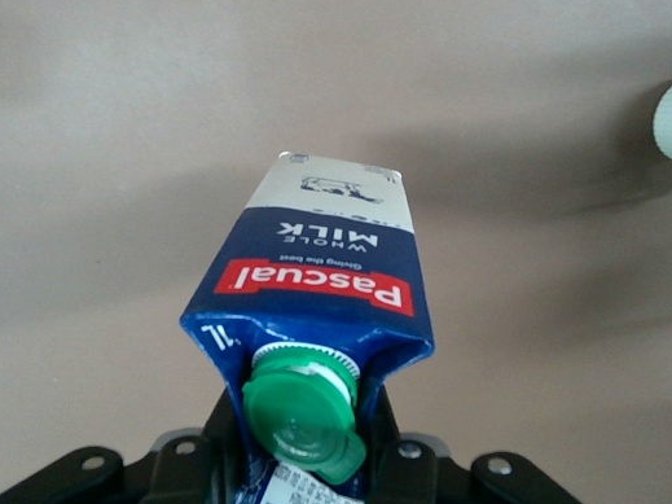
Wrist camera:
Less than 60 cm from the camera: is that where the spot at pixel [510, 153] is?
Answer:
yes
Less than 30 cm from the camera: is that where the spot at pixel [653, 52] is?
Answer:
no
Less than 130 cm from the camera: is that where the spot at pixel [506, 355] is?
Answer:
yes
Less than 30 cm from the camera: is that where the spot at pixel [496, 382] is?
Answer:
no
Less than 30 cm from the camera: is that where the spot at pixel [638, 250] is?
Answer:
no
